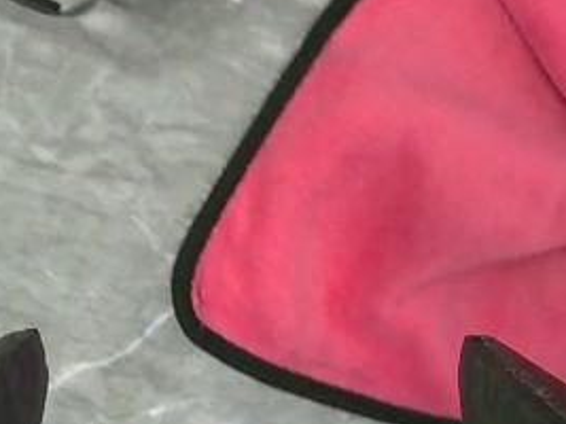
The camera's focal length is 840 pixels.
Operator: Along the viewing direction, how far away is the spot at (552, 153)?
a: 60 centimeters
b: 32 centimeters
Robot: b: 32 centimeters
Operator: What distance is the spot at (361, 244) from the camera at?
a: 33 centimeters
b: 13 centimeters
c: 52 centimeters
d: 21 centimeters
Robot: a: 33 centimeters
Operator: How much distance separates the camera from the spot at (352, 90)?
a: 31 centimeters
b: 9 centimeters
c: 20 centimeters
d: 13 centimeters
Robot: a: 31 centimeters
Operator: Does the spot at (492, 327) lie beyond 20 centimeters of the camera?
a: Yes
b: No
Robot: a: Yes
